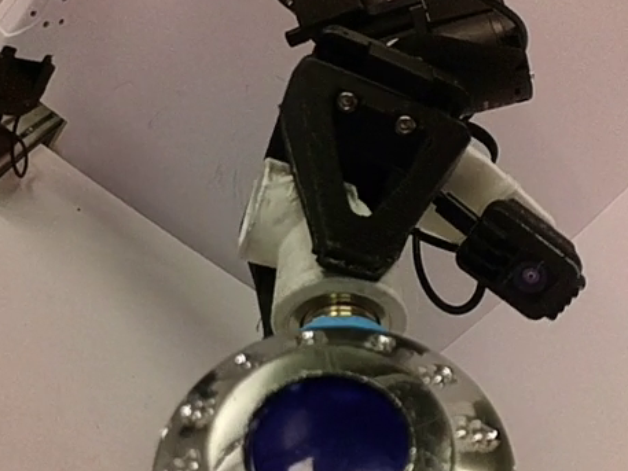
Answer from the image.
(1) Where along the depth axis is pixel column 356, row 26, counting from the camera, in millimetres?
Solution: 242 mm
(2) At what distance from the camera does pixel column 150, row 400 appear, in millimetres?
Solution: 417 mm
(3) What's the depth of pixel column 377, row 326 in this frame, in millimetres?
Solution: 113 mm
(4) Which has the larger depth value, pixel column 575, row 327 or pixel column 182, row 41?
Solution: pixel column 575, row 327
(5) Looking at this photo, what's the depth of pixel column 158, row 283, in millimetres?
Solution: 564 mm
